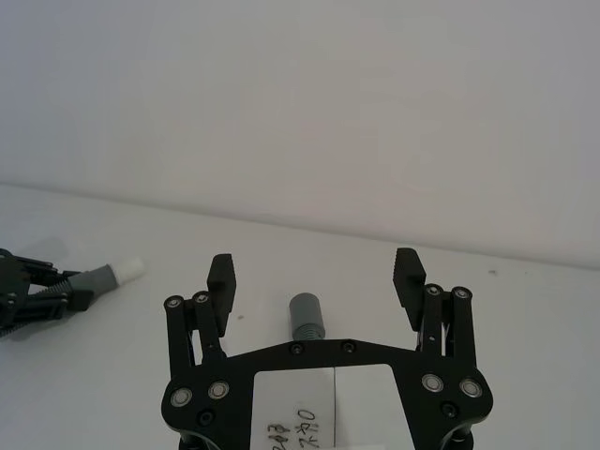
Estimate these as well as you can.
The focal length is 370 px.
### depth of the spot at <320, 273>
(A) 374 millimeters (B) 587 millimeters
A

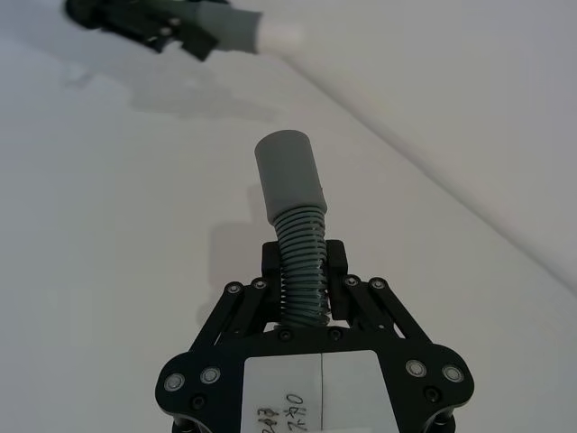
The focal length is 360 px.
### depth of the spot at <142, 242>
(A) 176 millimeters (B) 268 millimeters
B

